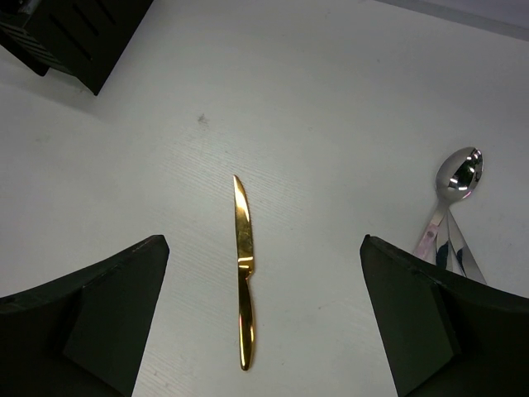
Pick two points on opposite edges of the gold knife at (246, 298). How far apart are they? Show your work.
Actual size ≈ 20.4 cm
Opposite edges: (242, 183), (249, 368)
Size in pixels = √((249 - 242)² + (368 - 183)²) = 185 px
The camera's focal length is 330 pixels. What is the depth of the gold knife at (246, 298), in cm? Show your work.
Distance from the camera = focal length × actual size / size in pixels = 330 × 20.4 / 185 = 36.4 cm
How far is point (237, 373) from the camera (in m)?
0.341
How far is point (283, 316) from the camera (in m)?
0.351
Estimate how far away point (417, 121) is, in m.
0.393
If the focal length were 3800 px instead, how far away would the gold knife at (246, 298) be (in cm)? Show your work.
Distance from the camera = focal length × actual size / size in pixels = 3800 × 20.4 / 185 = 419.0 cm
